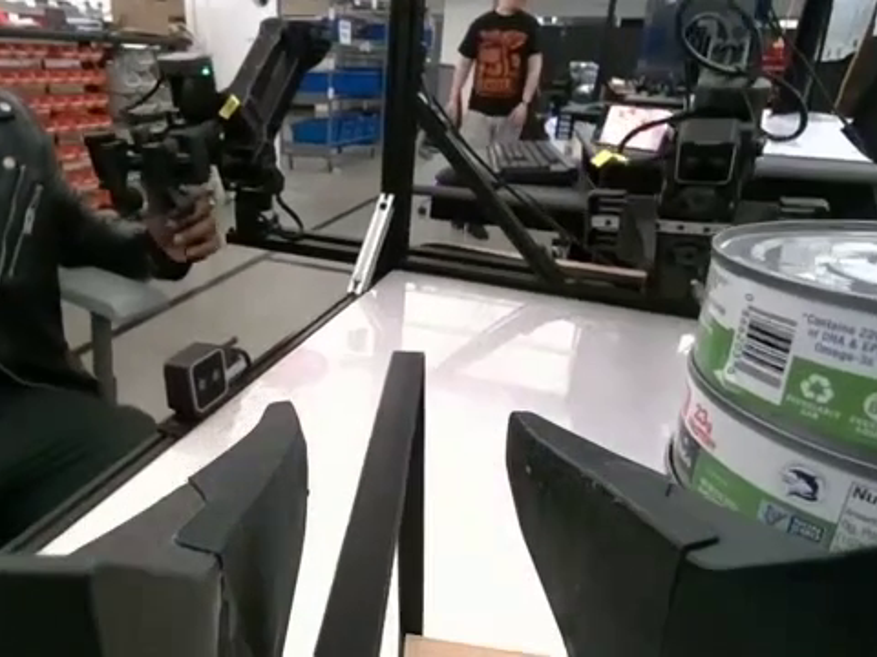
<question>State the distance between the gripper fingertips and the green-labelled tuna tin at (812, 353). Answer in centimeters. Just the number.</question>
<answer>8.4</answer>
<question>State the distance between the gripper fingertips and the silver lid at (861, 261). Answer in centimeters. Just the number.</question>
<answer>11.1</answer>
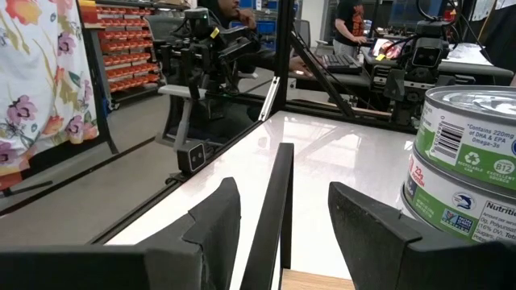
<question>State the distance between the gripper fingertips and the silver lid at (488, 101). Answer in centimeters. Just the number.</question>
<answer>12.6</answer>
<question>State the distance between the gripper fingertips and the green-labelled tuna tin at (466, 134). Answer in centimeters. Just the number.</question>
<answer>8.6</answer>
